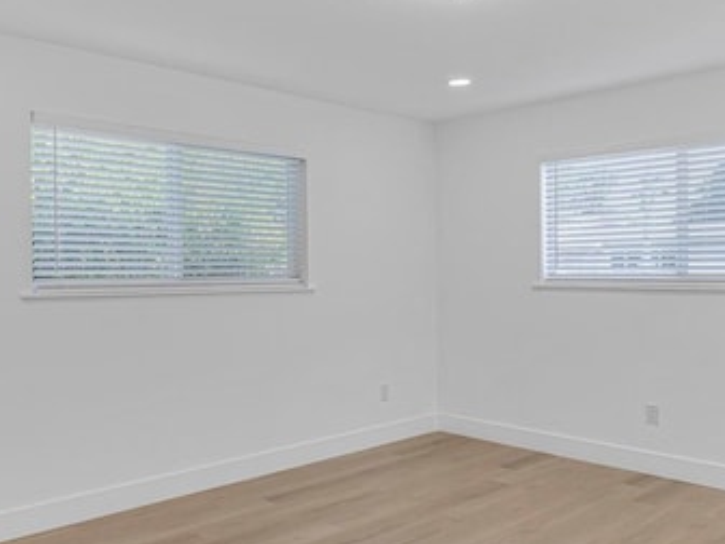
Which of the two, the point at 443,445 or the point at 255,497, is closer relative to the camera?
the point at 255,497

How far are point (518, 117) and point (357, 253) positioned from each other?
4.89 ft

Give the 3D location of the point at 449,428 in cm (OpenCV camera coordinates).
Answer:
(66, 121, 547)

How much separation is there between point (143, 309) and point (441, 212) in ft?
8.57

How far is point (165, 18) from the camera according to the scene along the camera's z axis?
3062 mm

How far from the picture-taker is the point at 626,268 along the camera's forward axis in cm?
461

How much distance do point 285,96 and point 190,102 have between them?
29.0 inches

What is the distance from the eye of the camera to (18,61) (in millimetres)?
3236

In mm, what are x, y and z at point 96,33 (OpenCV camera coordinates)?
(-1271, -1133, 3229)

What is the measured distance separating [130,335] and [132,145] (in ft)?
3.40

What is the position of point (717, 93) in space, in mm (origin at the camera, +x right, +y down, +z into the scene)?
(2008, -1014, 4142)

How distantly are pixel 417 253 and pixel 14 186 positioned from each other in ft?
9.86

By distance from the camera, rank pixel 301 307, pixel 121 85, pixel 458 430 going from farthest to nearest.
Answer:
pixel 458 430, pixel 301 307, pixel 121 85

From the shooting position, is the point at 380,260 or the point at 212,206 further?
the point at 380,260

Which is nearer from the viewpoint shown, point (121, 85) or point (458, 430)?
point (121, 85)

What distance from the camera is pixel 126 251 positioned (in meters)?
3.69

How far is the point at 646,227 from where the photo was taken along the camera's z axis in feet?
14.8

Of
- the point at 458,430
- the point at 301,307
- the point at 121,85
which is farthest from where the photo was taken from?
the point at 458,430

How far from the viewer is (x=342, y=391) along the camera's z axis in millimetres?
4820

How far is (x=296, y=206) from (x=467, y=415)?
2.10m

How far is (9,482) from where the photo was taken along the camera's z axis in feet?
10.4

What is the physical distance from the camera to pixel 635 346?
4.50 meters

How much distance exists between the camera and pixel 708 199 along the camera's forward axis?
4.23 metres
